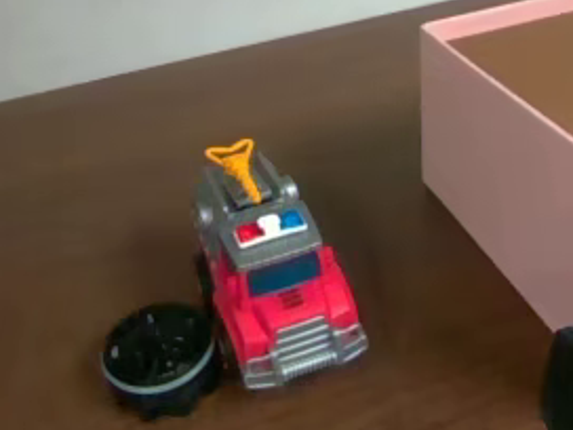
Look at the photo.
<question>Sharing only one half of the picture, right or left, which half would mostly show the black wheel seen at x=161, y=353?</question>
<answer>Left</answer>
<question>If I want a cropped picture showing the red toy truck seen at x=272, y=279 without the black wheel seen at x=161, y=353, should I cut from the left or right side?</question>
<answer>Left</answer>
